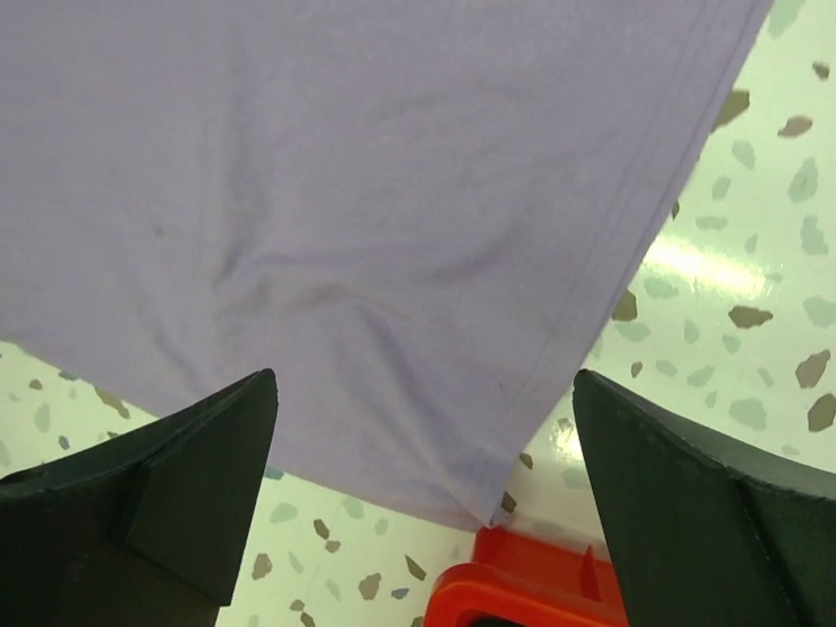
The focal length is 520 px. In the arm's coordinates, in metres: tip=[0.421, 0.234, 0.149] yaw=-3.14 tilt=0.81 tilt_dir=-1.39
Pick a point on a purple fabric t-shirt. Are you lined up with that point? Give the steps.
Purple fabric t-shirt: at (393, 203)
Where the gripper would land if it went straight down: (471, 334)
Gap right in the image ≈ -0.042 m
Gap up in the image ≈ 0.071 m
Image right, in the arm's axes = (cos(yaw), sin(yaw)) = (cos(-3.14), sin(-3.14)) = (-1.000, -0.002)
Image up, in the arm's axes = (-sin(yaw), cos(yaw)) = (0.002, -1.000)
Move = gap right × image right + gap up × image up = -0.042 × (-1.000, -0.002) + 0.071 × (0.002, -1.000) = (0.042, -0.071) m
New position = tip + move = (0.421, 0.234) + (0.042, -0.071) = (0.463, 0.163) m
Distance to move = √(0.042² + (-0.071)²) = 0.082 m
Lined up (within 0.02 m)? 0.082 ≥ 0.02, so no
